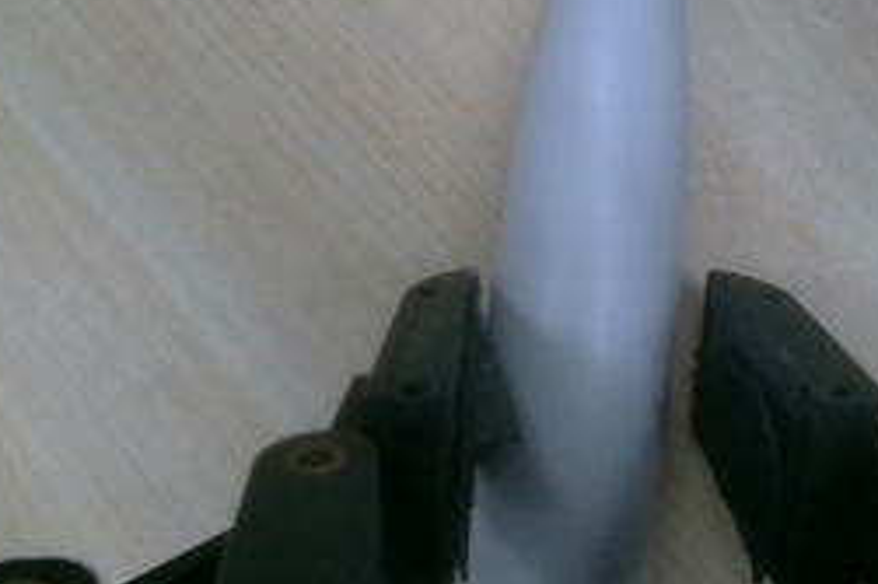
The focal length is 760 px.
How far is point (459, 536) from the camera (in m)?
0.077
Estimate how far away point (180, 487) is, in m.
0.118
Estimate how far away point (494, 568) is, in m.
0.088
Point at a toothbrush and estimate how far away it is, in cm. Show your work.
Pixel: (596, 187)
Edge pixels: (498, 272), (676, 290)
Size in the image = sqrt((676 - 498)^2 + (290 - 272)^2) = 179 px
Real size: about 2.1 cm
Distance from the camera = focal length * real size / size in the image = 760 * 2.1 / 179 = 8.9 cm
